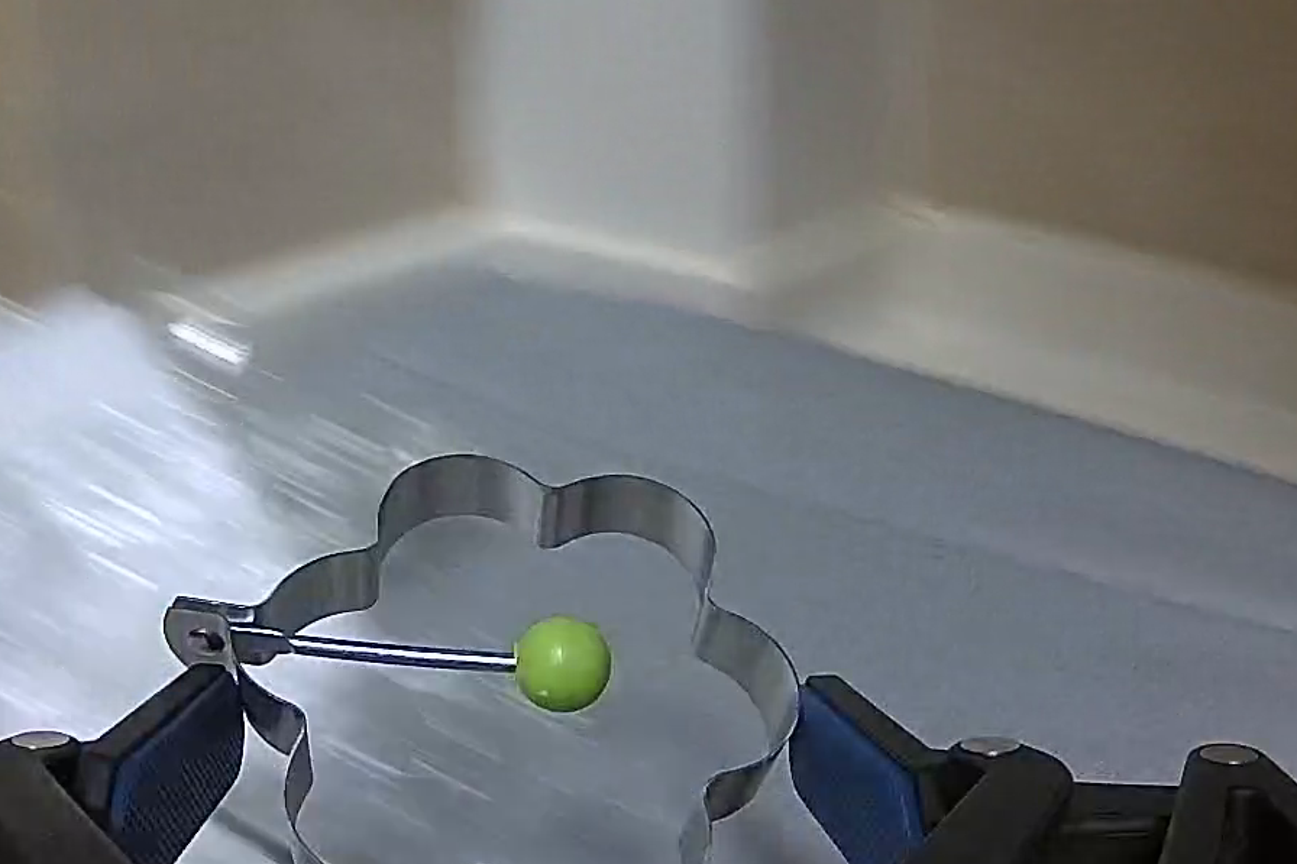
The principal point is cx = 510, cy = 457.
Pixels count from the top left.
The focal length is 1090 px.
- Identify the green ball and give its position relative to the camera as x, y, z in mm, using the axes x right, y down, z forward.
= 6, 30, 139
